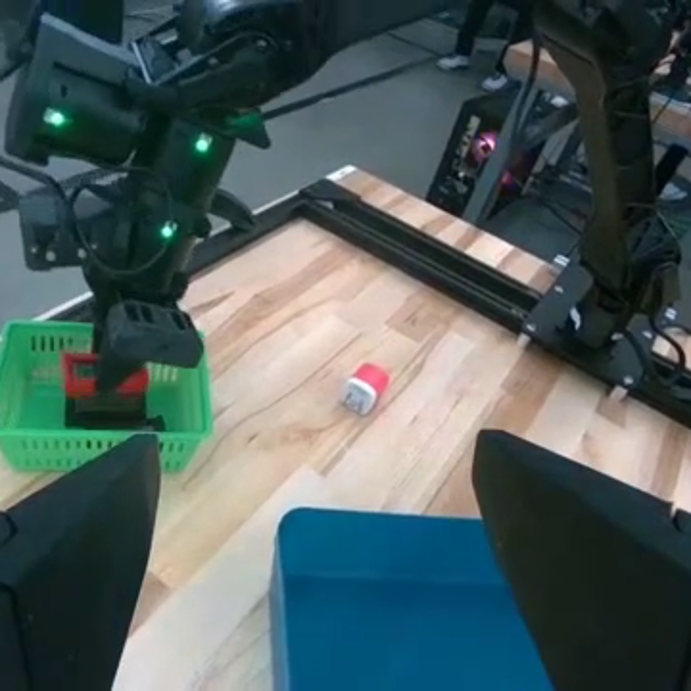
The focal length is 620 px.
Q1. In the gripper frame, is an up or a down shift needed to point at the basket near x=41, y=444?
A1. down

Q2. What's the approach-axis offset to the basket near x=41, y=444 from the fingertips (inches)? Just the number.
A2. 10.8

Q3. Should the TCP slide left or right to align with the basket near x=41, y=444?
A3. left

